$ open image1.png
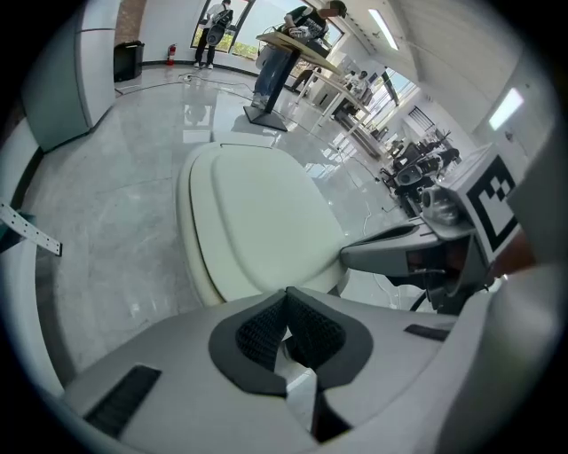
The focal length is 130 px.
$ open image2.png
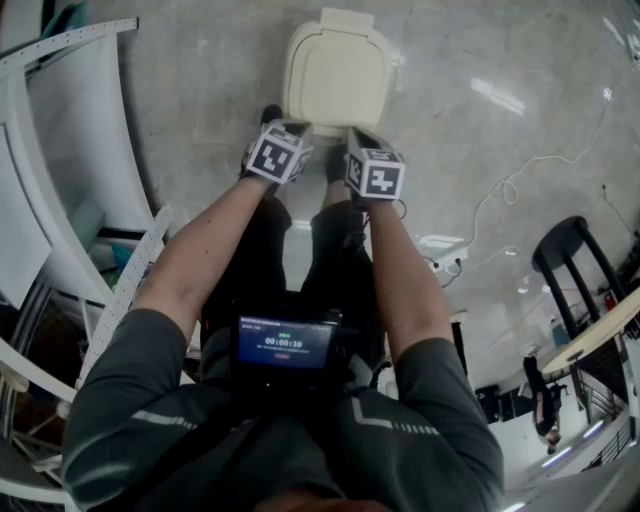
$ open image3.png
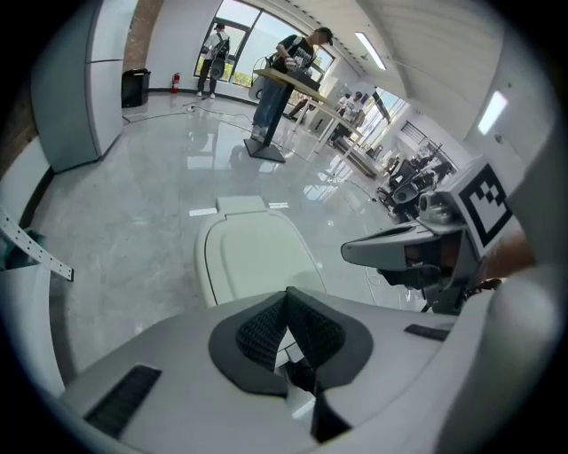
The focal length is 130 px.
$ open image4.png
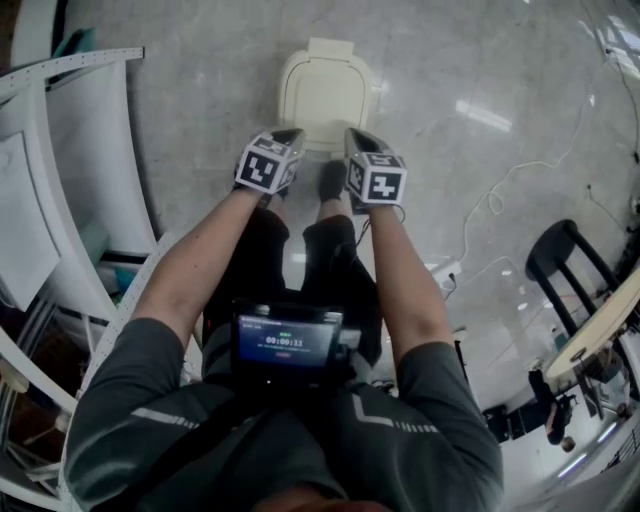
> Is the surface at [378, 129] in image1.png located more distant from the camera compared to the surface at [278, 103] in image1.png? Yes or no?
yes
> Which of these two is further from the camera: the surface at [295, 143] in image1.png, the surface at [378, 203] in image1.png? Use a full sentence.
Of the surface at [295, 143] in image1.png and the surface at [378, 203] in image1.png, the one farther from the camera is the surface at [378, 203] in image1.png.
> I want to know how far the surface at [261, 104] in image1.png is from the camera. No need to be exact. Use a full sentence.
The camera sees the surface at [261, 104] in image1.png at a depth of 3 ft.
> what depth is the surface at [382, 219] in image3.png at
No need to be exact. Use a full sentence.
In camera coordinates, the surface at [382, 219] in image3.png has a depth of 6 ft.
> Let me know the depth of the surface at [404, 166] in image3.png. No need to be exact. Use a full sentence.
In camera coordinates, the surface at [404, 166] in image3.png has a depth of 7 ft.
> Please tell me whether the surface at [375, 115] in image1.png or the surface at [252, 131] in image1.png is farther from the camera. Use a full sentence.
Comparing the surface at [375, 115] in image1.png with the surface at [252, 131] in image1.png, the object at greater depth is the surface at [375, 115] in image1.png.
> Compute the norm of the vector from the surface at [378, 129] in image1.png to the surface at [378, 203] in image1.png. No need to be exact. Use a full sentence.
The distance of the surface at [378, 129] in image1.png from the surface at [378, 203] in image1.png is about 16 ft.
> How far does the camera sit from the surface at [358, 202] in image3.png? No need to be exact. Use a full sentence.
The distance between the camera and the surface at [358, 202] in image3.png comes out to 5 ft.
